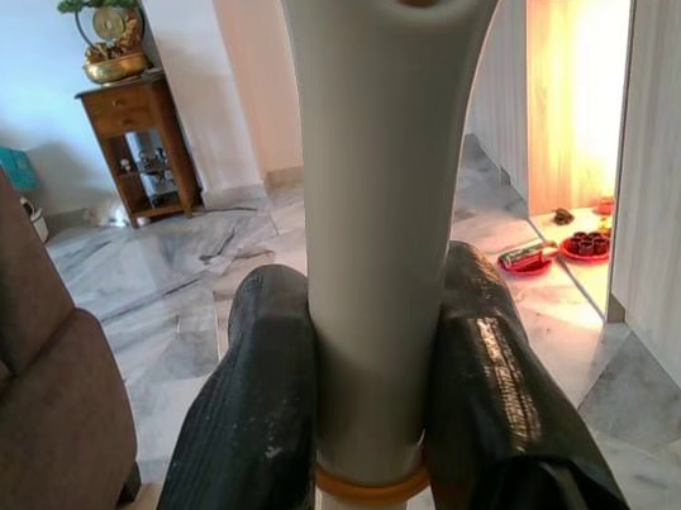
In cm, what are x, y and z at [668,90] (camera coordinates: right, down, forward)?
(56.8, -28.5, 91.1)

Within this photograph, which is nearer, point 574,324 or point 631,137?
point 631,137

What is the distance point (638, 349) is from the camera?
3.835 feet

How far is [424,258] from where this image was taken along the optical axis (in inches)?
2.75

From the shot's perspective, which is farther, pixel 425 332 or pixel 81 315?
pixel 81 315

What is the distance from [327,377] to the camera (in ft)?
0.26

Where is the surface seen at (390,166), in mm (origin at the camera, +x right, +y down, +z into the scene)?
(6, -11, 63)

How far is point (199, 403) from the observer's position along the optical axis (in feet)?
0.21

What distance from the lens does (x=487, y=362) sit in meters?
0.07

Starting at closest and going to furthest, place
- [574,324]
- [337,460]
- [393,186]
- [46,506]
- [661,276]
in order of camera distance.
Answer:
[393,186] < [337,460] < [46,506] < [661,276] < [574,324]

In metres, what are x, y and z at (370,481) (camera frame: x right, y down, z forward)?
(0.005, 0.039, 0.087)

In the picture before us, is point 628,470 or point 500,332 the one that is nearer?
point 500,332

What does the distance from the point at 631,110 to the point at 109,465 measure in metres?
1.22

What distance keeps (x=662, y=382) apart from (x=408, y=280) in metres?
1.23

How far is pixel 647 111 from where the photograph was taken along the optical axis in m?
0.99

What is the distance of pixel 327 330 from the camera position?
7.6 cm

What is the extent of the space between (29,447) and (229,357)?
2.922ft

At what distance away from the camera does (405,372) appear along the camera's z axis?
7.7 centimetres

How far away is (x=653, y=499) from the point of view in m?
0.86

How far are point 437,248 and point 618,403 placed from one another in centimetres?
116.4

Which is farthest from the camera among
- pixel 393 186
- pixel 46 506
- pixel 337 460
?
pixel 46 506

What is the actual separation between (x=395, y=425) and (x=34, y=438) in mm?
888
